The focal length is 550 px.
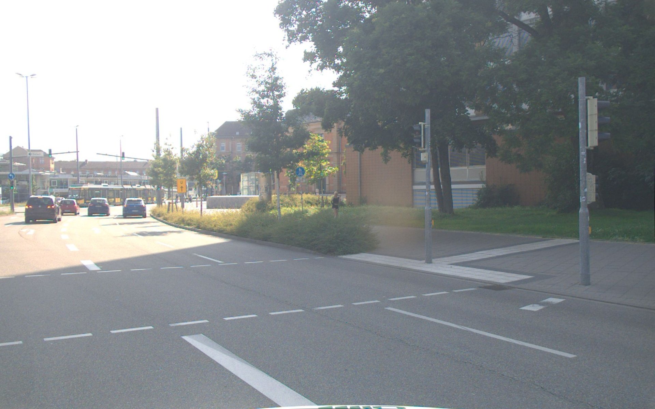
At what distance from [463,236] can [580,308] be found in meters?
10.5

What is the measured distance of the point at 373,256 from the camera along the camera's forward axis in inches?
579

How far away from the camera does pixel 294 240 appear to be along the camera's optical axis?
17.5m

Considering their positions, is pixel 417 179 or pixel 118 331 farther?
pixel 417 179

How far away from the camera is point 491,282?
10379 millimetres

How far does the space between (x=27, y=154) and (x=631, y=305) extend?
191 feet

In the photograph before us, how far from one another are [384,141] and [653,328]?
64.8ft

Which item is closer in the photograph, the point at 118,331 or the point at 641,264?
the point at 118,331

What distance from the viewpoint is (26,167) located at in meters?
54.4

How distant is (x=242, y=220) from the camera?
73.3ft

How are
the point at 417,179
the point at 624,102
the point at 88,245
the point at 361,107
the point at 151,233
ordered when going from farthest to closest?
the point at 417,179, the point at 151,233, the point at 361,107, the point at 88,245, the point at 624,102

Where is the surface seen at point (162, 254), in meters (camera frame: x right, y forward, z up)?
(-5.03, 16.30, -1.49)

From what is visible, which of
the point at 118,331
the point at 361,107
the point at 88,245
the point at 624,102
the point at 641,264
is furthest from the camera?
the point at 361,107

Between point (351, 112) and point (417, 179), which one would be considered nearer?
point (351, 112)

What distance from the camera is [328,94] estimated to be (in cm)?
2668

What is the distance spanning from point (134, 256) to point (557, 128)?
13.4 m

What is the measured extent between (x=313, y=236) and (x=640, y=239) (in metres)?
8.97

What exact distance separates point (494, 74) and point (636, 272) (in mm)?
9391

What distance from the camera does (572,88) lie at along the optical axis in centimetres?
1670

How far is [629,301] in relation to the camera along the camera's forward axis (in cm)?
831

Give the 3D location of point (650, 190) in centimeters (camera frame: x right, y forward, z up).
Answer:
(1627, 2824, 52)

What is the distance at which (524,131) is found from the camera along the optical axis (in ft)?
61.1

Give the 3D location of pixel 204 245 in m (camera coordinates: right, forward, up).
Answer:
(-4.51, 19.32, -1.48)
